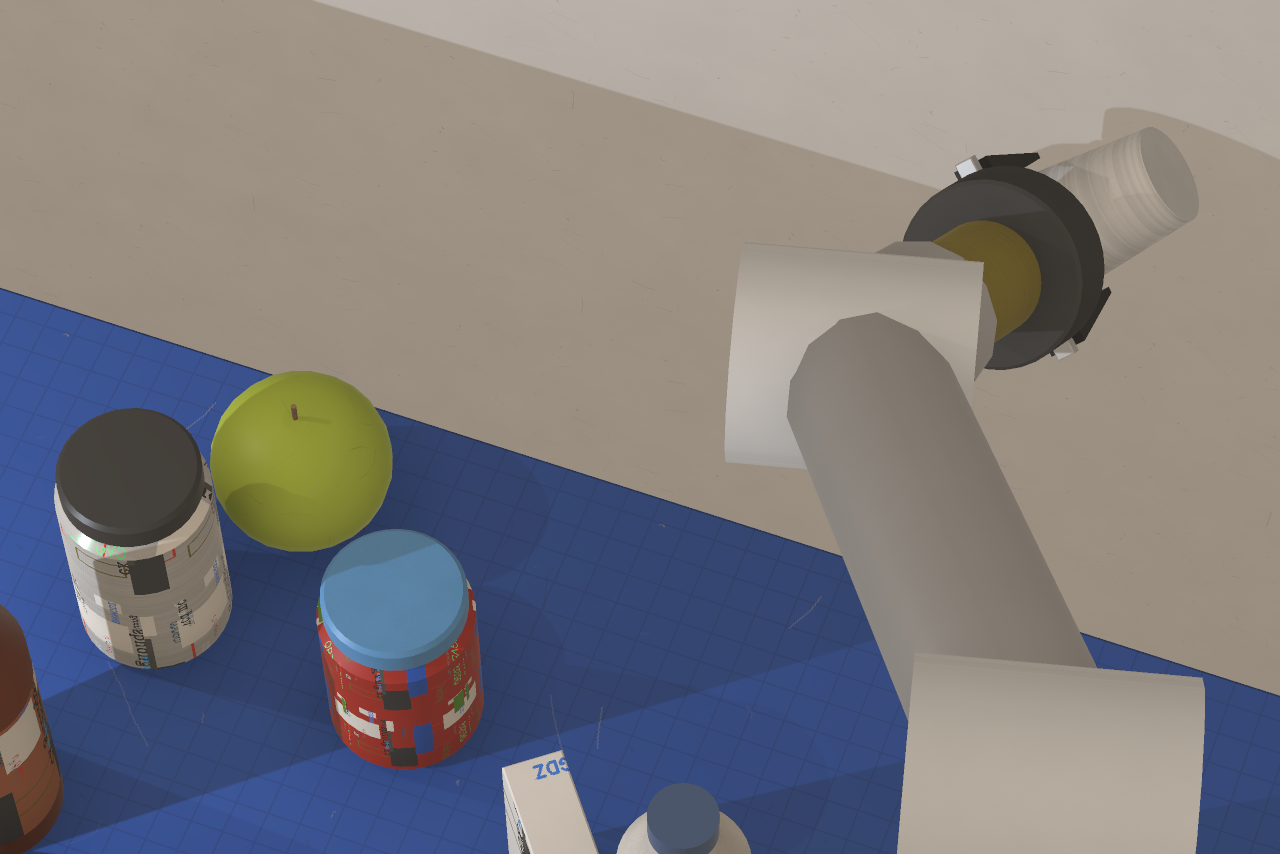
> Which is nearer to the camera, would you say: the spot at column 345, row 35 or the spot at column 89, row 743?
spot at column 89, row 743
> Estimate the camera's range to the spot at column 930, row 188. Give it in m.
2.47
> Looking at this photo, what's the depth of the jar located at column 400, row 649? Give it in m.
1.99
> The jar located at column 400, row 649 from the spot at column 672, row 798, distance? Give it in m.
0.15
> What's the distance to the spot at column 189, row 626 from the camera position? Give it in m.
2.08
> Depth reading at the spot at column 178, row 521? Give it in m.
2.01
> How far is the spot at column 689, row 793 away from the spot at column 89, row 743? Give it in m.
0.32
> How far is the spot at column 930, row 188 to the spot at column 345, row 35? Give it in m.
0.34
